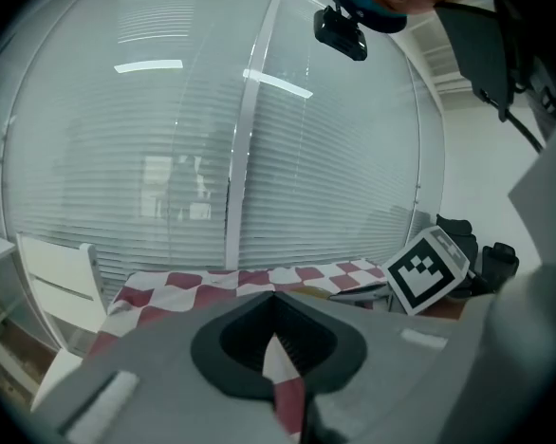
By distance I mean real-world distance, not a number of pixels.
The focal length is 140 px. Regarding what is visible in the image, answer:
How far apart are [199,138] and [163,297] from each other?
0.342 meters

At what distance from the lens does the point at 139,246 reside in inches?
10.45

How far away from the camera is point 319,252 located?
1.591 ft

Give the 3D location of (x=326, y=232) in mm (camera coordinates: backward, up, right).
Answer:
(-478, -38, 167)

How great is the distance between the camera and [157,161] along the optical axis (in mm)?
246

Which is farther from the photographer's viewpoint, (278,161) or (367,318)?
(278,161)

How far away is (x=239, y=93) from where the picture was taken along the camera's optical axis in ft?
0.897

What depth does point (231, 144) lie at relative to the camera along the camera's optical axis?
0.994 feet

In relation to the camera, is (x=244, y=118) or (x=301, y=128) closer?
(x=244, y=118)

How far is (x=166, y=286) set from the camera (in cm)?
23.5

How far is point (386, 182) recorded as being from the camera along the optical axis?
0.559 metres

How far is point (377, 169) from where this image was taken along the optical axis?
51.5 cm

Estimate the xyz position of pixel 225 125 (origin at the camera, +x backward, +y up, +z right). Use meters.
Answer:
(-0.285, 0.227, -0.122)

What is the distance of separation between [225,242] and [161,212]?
0.172 meters

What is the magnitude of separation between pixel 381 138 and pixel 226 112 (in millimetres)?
620

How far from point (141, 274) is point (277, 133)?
1.582ft

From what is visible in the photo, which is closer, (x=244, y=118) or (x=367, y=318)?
(x=367, y=318)

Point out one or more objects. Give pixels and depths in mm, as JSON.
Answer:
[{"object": "blinds", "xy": [155, 165], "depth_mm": 245}]
